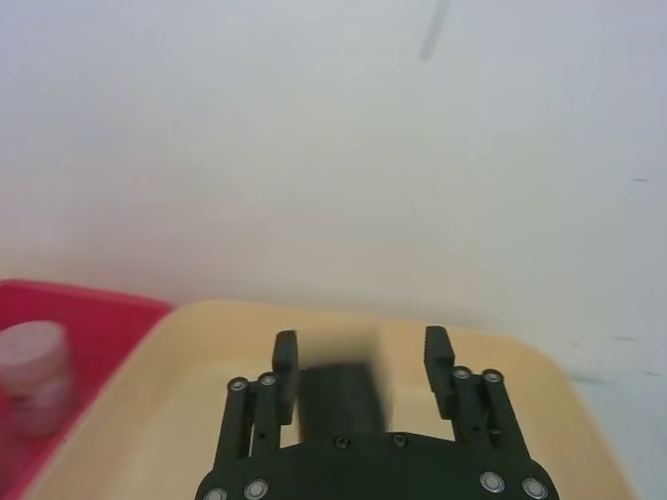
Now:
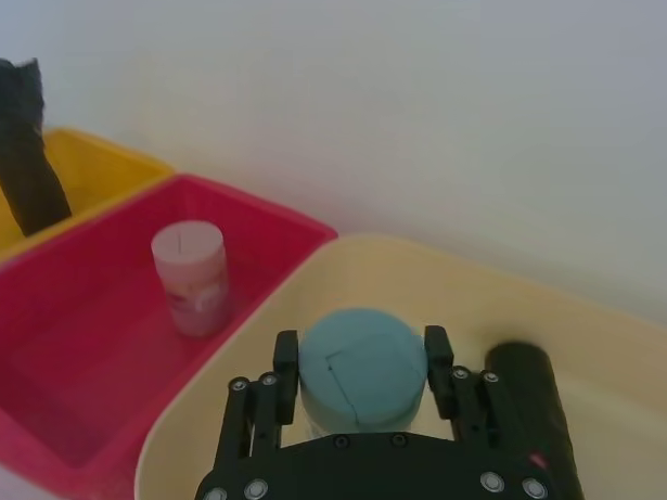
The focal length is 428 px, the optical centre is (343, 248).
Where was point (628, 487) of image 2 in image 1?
hidden
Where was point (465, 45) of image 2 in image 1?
[315, 129]
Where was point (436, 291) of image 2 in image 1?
[322, 319]
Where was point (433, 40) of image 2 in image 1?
[290, 126]
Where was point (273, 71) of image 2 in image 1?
[157, 155]
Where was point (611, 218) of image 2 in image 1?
[437, 243]
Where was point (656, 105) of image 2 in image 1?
[447, 164]
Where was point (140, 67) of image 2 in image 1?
[14, 157]
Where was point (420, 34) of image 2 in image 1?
[280, 122]
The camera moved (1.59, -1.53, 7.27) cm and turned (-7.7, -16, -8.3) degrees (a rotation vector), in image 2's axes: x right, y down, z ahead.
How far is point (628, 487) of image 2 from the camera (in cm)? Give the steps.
Same point in image 1: hidden, so can't triangulate
Depth by eye ~ 27.9 cm
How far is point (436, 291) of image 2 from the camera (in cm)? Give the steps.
Same point in image 1: (322, 319)
Lens distortion: small
With the camera's turn undone = (322, 319) rotated by (7.7, 16, 8.3) degrees = (436, 267)
Shift in y = 267 - 291 = -24 px
Pixels from centre = 267 - 248 = 19 px
Depth = (focal length * move down - pixels from centre * move ahead) / shift = (428 * (-1.53) - 19 * 7.27) / (-24) = (-654.84 - 138.13) / (-24) = -792.97 / (-24) = 33.0 cm
